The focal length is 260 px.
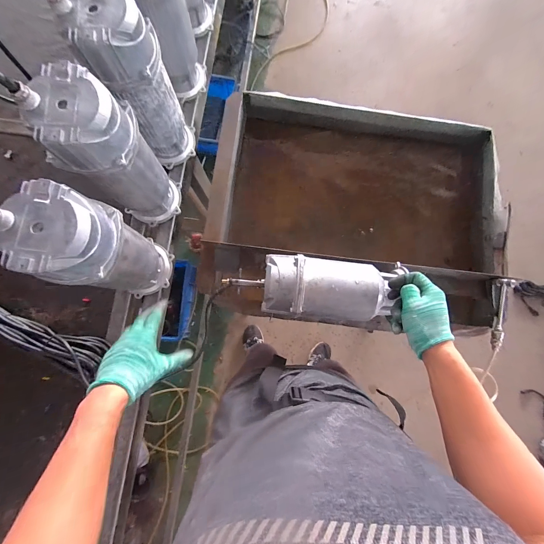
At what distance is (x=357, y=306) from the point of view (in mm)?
504

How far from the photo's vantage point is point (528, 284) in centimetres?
141.0

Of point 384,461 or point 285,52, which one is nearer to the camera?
point 384,461

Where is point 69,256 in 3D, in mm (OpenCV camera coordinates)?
(-259, -18, 347)

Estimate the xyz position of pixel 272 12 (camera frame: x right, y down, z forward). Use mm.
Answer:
(11, -1679, 1753)

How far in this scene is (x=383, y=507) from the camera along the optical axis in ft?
0.641

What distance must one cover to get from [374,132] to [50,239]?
0.825 m

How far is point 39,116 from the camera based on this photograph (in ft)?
1.247

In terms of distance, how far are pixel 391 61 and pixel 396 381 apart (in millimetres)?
2088

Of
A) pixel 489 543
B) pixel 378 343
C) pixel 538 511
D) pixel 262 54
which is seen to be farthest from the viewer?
pixel 262 54

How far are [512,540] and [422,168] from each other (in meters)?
0.854

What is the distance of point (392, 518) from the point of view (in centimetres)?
18.6

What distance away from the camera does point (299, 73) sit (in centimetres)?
178.1

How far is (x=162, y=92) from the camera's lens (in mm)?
508

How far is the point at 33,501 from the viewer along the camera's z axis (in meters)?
0.296

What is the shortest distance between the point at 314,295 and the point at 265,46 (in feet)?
6.479

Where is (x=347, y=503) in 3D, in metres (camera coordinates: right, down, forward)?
(0.062, 0.189, 0.198)

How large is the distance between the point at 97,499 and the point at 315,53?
2.351 metres

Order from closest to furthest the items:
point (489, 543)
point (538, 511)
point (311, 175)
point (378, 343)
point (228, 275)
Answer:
1. point (489, 543)
2. point (538, 511)
3. point (228, 275)
4. point (311, 175)
5. point (378, 343)

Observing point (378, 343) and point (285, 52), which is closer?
point (378, 343)

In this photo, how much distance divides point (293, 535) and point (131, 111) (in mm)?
577

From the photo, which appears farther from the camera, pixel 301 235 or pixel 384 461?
pixel 301 235

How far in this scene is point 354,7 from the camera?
176.7 cm
